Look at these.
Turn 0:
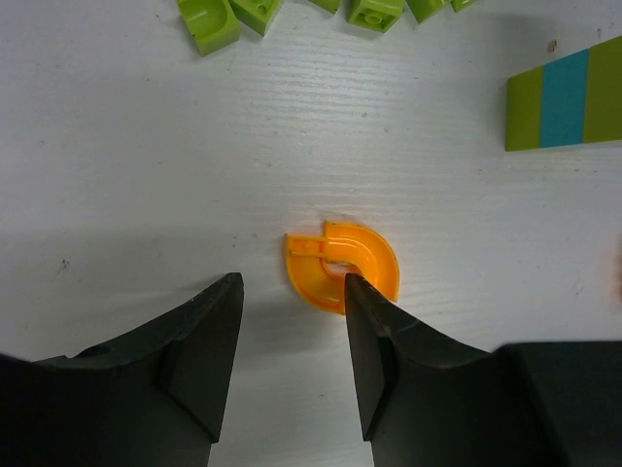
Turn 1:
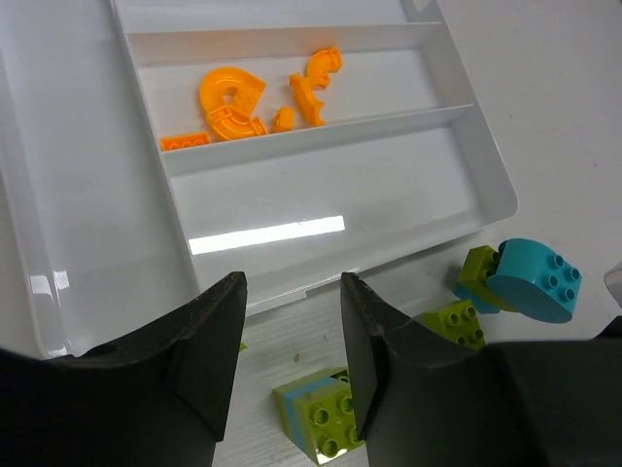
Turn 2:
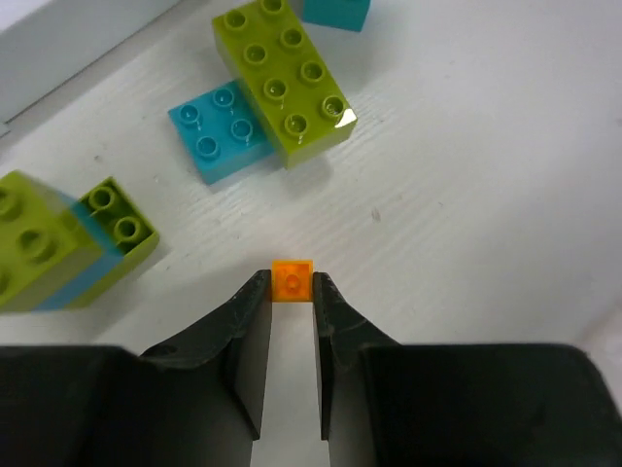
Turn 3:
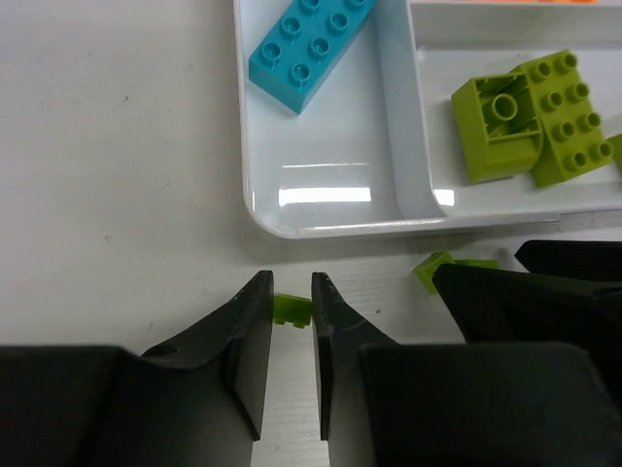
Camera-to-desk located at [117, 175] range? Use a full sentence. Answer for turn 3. The camera sees the desk located at [117, 175] at a depth of 0.177 m.
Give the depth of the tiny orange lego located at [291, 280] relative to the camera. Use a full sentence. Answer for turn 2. Looking through the camera, the tiny orange lego located at [291, 280] is about 0.146 m away.
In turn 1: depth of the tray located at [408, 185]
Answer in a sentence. The distance between the camera and the tray located at [408, 185] comes out to 0.318 m.
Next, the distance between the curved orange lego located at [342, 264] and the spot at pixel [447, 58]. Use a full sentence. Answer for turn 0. A string stretched from the curved orange lego located at [342, 264] to the spot at pixel [447, 58] would measure 0.096 m.
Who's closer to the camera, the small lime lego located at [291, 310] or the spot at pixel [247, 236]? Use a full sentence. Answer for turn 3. Of the small lime lego located at [291, 310] and the spot at pixel [247, 236], the camera is closer to the small lime lego located at [291, 310].
